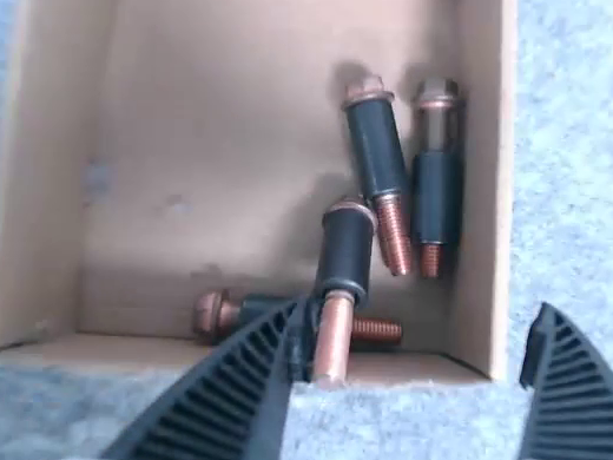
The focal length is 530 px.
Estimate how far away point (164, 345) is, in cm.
18.8
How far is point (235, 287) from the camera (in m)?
0.204
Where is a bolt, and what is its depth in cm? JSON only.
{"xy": [374, 136], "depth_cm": 19.6}
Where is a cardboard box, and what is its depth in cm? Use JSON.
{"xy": [172, 159], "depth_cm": 20.9}
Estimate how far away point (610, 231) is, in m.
0.218
